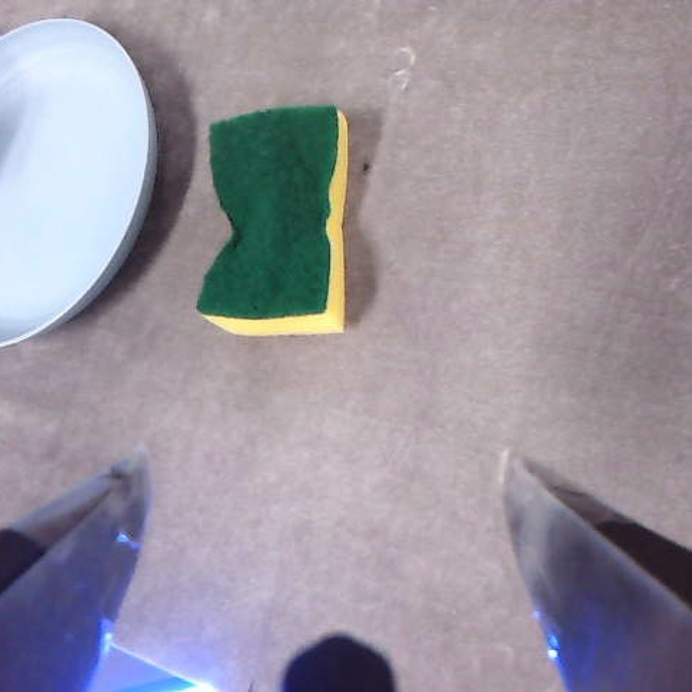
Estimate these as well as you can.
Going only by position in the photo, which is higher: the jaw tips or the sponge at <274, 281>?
The sponge at <274, 281>
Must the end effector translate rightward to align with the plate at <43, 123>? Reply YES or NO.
NO
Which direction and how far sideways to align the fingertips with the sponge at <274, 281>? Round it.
Left: 2 cm
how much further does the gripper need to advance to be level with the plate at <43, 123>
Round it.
31 cm
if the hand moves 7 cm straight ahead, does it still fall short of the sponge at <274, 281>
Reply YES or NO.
YES
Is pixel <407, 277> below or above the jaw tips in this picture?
Above
